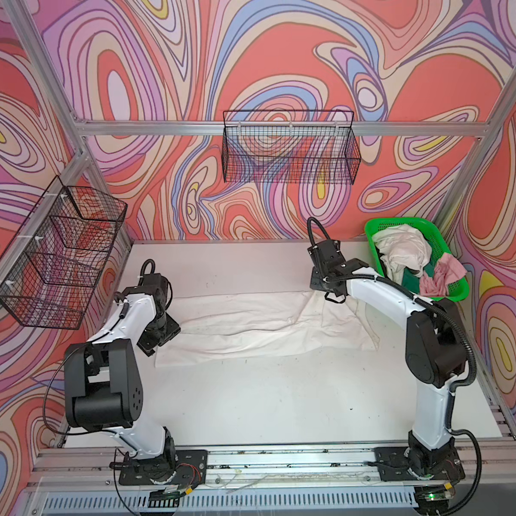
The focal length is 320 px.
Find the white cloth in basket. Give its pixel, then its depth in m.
(399, 247), 1.064 m
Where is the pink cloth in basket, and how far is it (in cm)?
(447, 269), 103.8 cm
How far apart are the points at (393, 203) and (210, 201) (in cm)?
67.3
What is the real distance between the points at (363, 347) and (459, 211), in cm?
60.6
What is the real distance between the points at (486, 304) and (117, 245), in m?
1.290
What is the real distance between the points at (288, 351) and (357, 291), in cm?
34.9
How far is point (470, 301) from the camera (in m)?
1.034
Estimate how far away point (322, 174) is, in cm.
106.7
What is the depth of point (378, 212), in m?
1.188
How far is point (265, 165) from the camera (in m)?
1.045
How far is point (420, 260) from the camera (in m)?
1.028
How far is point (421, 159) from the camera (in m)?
1.034
